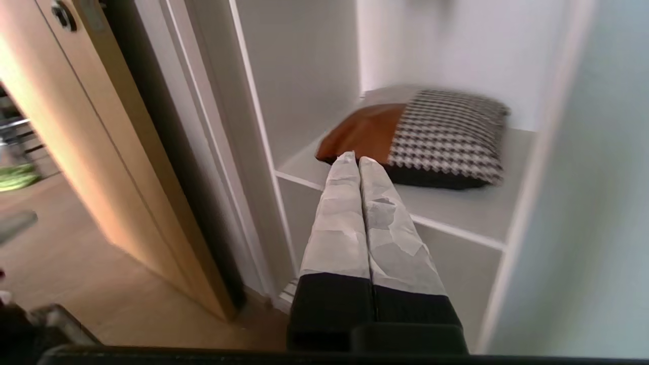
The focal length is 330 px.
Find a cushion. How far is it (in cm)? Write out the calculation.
Pixel: (431, 136)
Opposite edges: (335, 128), (500, 145)
Apparent size = sqrt((500 - 335)**2 + (145 - 128)**2) = 166 px
Physical size ~ 37.5 cm
Distance = focal length * physical size / apparent size = 330 * 37.5 / 166 = 74.5 cm
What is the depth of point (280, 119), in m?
0.844
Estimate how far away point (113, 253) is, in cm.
150.9
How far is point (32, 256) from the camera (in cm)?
158.3
